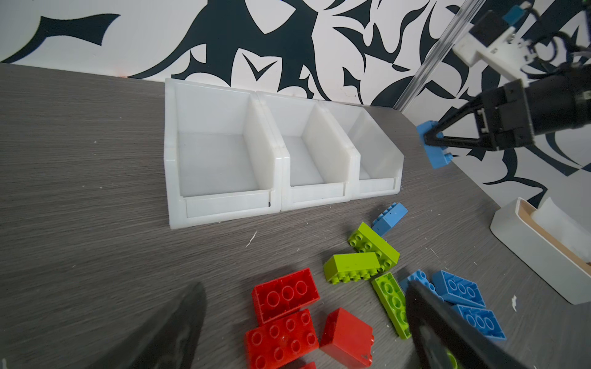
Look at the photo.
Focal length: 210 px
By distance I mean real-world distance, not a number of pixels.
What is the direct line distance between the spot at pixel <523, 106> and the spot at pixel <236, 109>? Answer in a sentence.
Measured in 3D, the distance from the spot at pixel <523, 106> to the spot at pixel <236, 109> is 13.9 inches.
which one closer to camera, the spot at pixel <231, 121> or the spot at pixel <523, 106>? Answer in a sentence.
Of the spot at pixel <231, 121> and the spot at pixel <523, 106>, the lower depth value goes to the spot at pixel <523, 106>.
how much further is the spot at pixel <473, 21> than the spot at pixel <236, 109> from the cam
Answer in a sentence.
The depth of the spot at pixel <473, 21> minus the depth of the spot at pixel <236, 109> comes out to 11.9 inches.
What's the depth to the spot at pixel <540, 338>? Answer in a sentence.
Relative to the camera, the spot at pixel <540, 338> sits at a depth of 12.6 inches.
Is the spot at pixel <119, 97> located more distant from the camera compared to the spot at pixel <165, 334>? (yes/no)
Yes.
